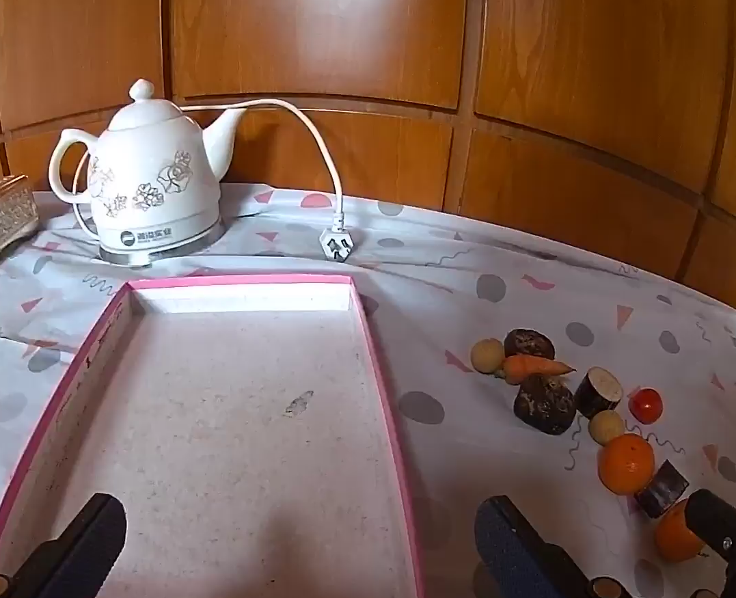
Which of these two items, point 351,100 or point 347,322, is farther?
point 351,100

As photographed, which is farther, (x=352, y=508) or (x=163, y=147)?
(x=163, y=147)

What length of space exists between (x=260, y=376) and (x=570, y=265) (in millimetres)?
440

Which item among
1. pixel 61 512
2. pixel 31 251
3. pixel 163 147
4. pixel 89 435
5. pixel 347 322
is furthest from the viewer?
pixel 31 251

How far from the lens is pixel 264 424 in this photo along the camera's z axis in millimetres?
224

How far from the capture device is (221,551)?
153 mm

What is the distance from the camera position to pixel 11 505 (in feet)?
0.403

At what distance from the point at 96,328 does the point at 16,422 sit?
8.8 cm

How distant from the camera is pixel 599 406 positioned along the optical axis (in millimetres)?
270

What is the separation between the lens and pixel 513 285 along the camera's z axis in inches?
15.60

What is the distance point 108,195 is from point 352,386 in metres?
0.312

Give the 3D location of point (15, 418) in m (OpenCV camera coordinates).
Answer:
(-0.231, 0.070, 0.196)

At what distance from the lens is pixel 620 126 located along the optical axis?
1.448ft

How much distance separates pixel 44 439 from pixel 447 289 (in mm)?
333

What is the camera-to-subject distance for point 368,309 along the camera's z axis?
1.116 feet

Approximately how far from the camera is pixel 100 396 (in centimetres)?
22.3

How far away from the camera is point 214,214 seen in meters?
0.446

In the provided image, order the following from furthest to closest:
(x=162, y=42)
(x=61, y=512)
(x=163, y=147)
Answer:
1. (x=162, y=42)
2. (x=163, y=147)
3. (x=61, y=512)

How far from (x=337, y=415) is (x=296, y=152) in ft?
1.256

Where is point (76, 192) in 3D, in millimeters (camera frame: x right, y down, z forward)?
(-387, -167, 465)

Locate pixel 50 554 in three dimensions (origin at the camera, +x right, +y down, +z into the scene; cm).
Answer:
(-6.4, 5.0, 5.5)

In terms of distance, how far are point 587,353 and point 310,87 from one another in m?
0.422

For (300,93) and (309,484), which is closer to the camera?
(309,484)
